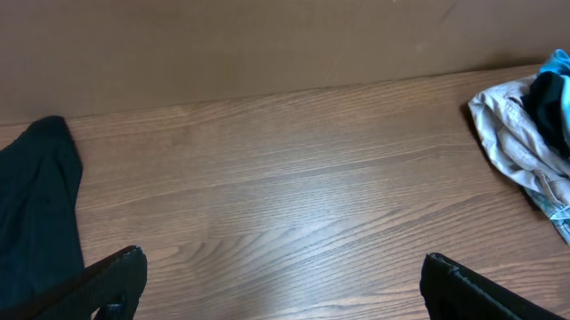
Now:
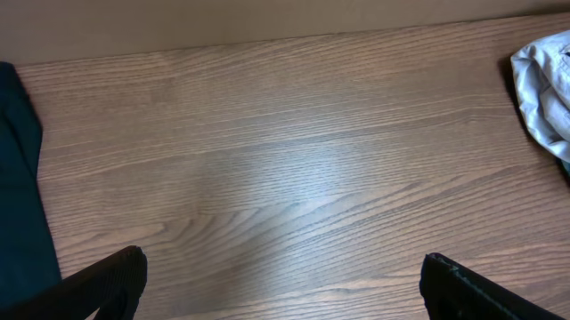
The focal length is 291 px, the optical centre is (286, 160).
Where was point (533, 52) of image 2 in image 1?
[483, 98]
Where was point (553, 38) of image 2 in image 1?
[498, 87]
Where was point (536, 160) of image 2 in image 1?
[501, 188]
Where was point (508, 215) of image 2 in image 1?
[482, 237]
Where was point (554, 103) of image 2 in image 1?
[508, 138]
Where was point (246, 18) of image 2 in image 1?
[250, 78]
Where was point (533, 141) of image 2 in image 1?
[496, 172]
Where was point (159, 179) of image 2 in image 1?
[176, 208]
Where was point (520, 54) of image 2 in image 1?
[474, 100]
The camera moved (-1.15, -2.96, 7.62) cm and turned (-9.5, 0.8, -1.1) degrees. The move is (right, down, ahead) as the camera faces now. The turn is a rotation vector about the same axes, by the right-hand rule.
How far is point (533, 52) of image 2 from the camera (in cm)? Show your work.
Same point in image 1: (483, 98)
Lens distortion: small
With the camera's turn undone = (483, 98) rotated by (9.5, -0.8, 1.1) degrees = (488, 50)
Shift in x = 488 - 533 = -45 px
Pixels from centre = 488 - 286 = 202 px
Depth = (focal length * move right - pixels from centre * move ahead) / shift = (291 * (-1.15) - 202 * 7.62) / (-45) = (-334.65 - 1539.24) / (-45) = -1873.89 / (-45) = 41.6 cm
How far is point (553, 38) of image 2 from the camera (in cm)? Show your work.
Same point in image 1: (498, 87)
Lens distortion: small
With the camera's turn undone = (498, 87) rotated by (9.5, -0.8, 1.1) degrees = (505, 38)
Shift in x = 505 - 553 = -48 px
Pixels from centre = 505 - 286 = 219 px
Depth = (focal length * move right - pixels from centre * move ahead) / shift = (291 * (-1.15) - 219 * 7.62) / (-48) = (-334.65 - 1668.78) / (-48) = -2003.43 / (-48) = 41.7 cm
